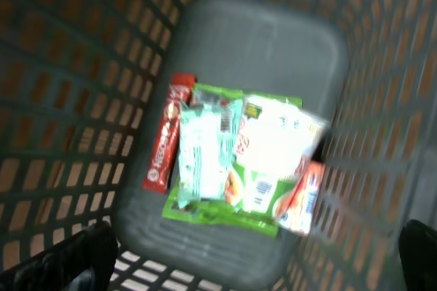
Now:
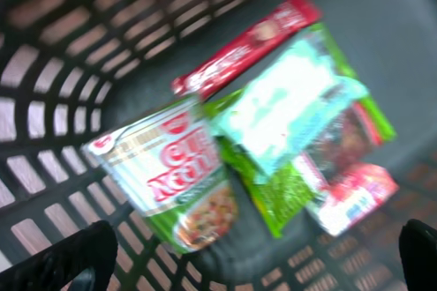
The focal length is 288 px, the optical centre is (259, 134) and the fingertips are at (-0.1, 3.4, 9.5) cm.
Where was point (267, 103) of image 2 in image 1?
[195, 162]
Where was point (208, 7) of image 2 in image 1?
[122, 132]
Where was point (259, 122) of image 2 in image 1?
[200, 176]
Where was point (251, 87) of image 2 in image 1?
[180, 161]
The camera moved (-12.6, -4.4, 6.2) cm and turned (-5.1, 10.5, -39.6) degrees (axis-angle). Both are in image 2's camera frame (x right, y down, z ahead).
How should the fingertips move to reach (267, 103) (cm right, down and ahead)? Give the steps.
Match in image 1: (195, 162)
Lens distortion: small
Without the rotation = (195, 162) rotated by (5.1, -10.5, 39.6) degrees = (146, 71)
Shift in x = 146 - 267 = -121 px
Pixels from centre = 146 - 259 = -113 px
Depth = (focal length * move right - pixels from centre * move ahead) / shift = (288 * (-12.6) - (-113) * 6.2) / (-121) = (-3628.8 - (-700.6)) / (-121) = -2928.2 / (-121) = 24.2 cm
Right of the camera = (x - centre x) * depth / focal length = (267 - 259) * 24.2 / 288 = 0.7 cm
Down from the camera = (y - centre y) * depth / focal length = (103 - 134) * 24.2 / 288 = -2.6 cm
From the fingertips = (right, down, depth) - fingertips = (0.7, -2.6, 24.2) - (-0.1, 3.4, 9.5) = (0.8, -6.0, 14.7) cm
Between the fingers? no
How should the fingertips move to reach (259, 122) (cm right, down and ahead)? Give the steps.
Match in image 1: (200, 176)
Lens distortion: small
Without the rotation = (200, 176) rotated by (5.1, -10.5, 39.6) degrees = (141, 86)
Shift in x = 141 - 259 = -118 px
Pixels from centre = 141 - 259 = -118 px
Depth = (focal length * move right - pixels from centre * move ahead) / shift = (288 * (-12.6) - (-118) * 6.2) / (-118) = (-3628.8 - (-731.6)) / (-118) = -2897.2 / (-118) = 24.6 cm
Right of the camera = (x - centre x) * depth / focal length = (259 - 259) * 24.6 / 288 = 0.0 cm
Down from the camera = (y - centre y) * depth / focal length = (122 - 134) * 24.6 / 288 = -1.0 cm
From the fingertips = (right, down, depth) - fingertips = (0.0, -1.0, 24.6) - (-0.1, 3.4, 9.5) = (0.1, -4.4, 15.1) cm
Between the fingers? no
